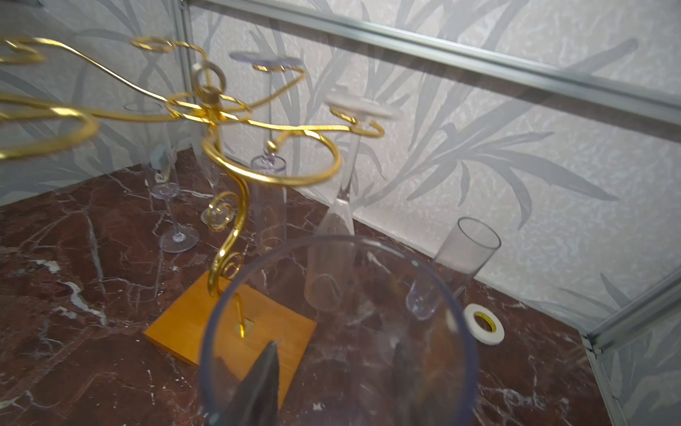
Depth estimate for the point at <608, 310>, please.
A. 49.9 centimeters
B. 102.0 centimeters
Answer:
A
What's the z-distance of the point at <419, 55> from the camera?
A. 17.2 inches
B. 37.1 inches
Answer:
A
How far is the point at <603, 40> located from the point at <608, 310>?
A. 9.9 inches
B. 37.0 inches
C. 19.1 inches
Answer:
C
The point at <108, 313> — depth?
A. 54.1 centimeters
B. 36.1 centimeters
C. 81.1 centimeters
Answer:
B
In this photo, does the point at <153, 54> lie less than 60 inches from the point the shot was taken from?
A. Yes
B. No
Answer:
A
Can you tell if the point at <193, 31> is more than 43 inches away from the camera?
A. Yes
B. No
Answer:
B
